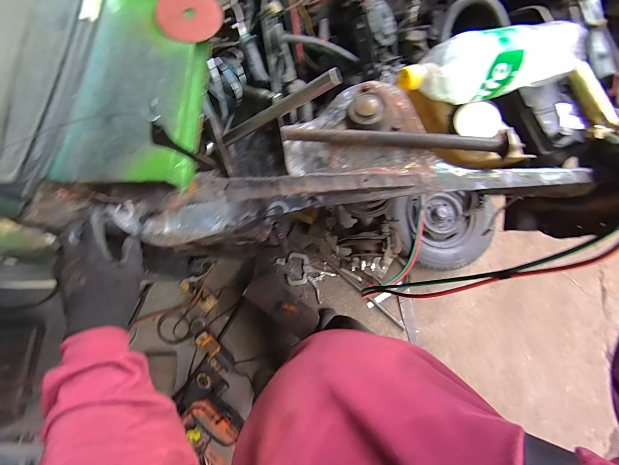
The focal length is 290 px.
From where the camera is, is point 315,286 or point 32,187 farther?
point 315,286

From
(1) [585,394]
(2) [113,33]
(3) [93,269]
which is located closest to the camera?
(3) [93,269]

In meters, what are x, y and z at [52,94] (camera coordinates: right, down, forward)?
(-0.374, -0.201, 0.417)

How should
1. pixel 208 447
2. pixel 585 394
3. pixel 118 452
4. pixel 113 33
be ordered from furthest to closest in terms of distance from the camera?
1. pixel 585 394
2. pixel 208 447
3. pixel 113 33
4. pixel 118 452

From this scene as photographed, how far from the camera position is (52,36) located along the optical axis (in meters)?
0.421

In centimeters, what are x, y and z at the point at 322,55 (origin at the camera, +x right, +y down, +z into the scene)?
(3.6, -48.3, 78.3)

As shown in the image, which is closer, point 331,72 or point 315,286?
point 331,72

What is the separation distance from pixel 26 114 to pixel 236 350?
4.111ft

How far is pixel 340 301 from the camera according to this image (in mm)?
1474

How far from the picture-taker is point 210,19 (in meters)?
0.467

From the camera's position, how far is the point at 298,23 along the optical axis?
2.107 ft

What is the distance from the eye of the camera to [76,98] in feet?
1.393

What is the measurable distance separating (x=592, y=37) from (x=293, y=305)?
1.137 m

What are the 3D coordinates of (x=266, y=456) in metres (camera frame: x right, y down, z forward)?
(-0.042, 0.219, 0.281)

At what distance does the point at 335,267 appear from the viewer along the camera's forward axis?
1485 millimetres

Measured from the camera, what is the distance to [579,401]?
143.3 centimetres

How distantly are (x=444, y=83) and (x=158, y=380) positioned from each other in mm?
1548

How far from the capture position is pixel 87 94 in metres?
0.428

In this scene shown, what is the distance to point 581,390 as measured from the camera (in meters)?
1.457

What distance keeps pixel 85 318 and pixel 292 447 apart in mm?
298

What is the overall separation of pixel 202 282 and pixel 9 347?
777 millimetres

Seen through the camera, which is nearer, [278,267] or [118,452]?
[118,452]

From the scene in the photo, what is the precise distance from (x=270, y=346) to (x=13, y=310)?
1.203 meters
